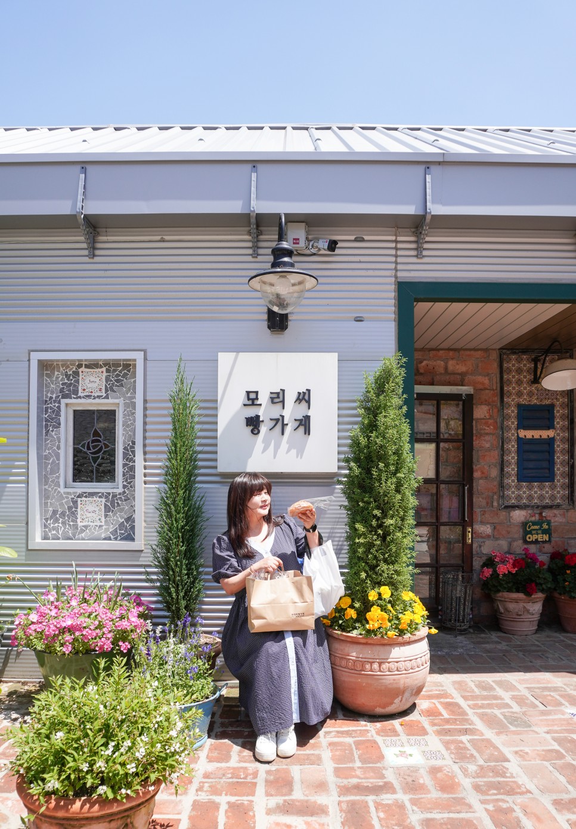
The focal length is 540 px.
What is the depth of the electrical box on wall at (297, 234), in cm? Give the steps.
Endpoints: (296, 222), (296, 250)
Real span ≈ 21.9 cm
Apparent span = 250 − 222 = 28 px
Depth = focal length × real span / apparent span = 540 × 21.9 / 28 = 422.4 cm
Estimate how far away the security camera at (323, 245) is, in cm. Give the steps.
Endpoints: (307, 246), (337, 245)
Real span ≈ 23.3 cm
Apparent span = √((337 − 307)² + (246 − 245)²) = 30 px
Depth = focal length × real span / apparent span = 540 × 23.3 / 30 = 419.4 cm
